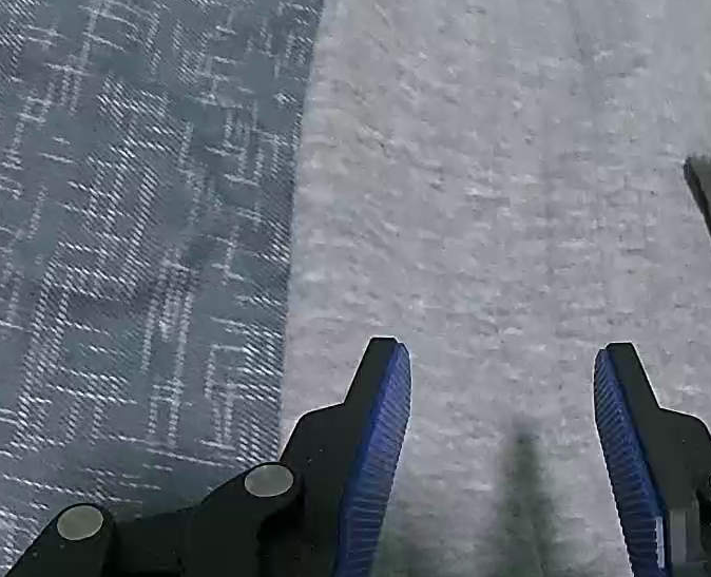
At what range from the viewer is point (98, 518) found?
0.078 meters

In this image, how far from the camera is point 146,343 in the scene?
0.156m

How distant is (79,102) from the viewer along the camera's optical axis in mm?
170

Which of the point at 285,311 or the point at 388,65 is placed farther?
the point at 388,65

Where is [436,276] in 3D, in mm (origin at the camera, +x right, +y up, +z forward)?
(22, 3, 177)

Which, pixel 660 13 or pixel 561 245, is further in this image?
pixel 660 13

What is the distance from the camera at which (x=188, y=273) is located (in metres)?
0.166

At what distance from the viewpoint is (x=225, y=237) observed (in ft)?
0.568

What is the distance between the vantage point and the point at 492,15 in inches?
8.83

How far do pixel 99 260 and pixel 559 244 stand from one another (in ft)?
0.446

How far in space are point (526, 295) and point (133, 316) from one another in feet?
0.360

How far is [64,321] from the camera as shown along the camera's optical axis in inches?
5.96

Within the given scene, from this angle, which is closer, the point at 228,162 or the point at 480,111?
the point at 228,162

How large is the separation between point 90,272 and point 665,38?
0.256 m

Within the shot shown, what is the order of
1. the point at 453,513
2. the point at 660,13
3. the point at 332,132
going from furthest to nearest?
1. the point at 660,13
2. the point at 332,132
3. the point at 453,513

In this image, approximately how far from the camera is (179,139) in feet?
0.583

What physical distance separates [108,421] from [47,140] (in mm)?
77

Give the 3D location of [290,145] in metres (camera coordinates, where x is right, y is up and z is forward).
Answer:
(-0.020, 0.042, 0.190)

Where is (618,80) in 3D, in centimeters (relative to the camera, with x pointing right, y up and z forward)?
(10.4, 8.2, 23.4)

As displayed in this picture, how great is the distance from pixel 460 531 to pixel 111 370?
3.61 inches

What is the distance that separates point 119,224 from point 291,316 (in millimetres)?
53

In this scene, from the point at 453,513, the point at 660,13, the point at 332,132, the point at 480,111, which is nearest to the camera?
the point at 453,513

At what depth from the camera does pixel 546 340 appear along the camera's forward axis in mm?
181
